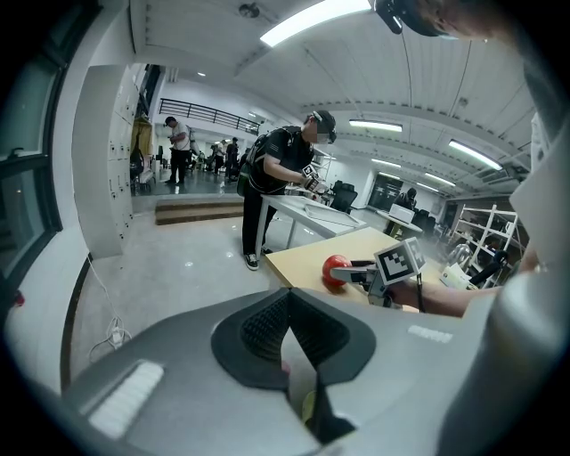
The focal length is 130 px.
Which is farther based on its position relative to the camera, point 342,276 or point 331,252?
point 331,252

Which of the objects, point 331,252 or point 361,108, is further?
point 361,108

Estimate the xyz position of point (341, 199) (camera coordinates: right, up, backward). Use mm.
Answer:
(1205, 534, -2824)

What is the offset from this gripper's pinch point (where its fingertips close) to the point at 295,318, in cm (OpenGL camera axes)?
(-0.1, -2.4, 1.3)

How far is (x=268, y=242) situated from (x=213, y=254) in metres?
0.765

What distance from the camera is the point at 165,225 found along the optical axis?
1.573m

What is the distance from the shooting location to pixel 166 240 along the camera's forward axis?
1320 millimetres

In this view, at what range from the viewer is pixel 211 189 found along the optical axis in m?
2.831

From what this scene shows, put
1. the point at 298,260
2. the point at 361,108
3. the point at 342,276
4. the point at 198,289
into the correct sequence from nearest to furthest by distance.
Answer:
the point at 342,276
the point at 298,260
the point at 198,289
the point at 361,108

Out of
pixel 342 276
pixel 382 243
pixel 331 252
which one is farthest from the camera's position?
pixel 382 243

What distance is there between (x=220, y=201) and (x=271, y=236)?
4.348 ft

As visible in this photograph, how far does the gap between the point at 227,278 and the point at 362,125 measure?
367.7 centimetres

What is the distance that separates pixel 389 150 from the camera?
371.9 cm

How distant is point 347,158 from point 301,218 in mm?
5416

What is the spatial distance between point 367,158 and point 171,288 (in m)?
6.367

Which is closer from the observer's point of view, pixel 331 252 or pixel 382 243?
pixel 331 252

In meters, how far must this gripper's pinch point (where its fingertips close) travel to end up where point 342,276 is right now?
0.219

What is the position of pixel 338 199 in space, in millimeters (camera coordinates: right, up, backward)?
(1156, 539, -2861)

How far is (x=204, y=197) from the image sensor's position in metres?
2.345

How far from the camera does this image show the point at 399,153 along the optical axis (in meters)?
3.561

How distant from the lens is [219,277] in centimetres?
115.2

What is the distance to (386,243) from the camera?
73.5cm

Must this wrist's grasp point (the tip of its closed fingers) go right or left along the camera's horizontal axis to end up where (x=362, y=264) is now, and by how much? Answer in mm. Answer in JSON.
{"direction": "right", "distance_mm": 188}

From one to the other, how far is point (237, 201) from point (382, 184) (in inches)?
214.05

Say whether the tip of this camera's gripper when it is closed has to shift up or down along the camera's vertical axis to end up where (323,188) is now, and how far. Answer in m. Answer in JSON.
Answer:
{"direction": "up", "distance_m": 0.299}

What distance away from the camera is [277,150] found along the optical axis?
0.914 m

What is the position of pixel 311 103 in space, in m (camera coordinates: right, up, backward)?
(0.600, 2.985, -2.641)
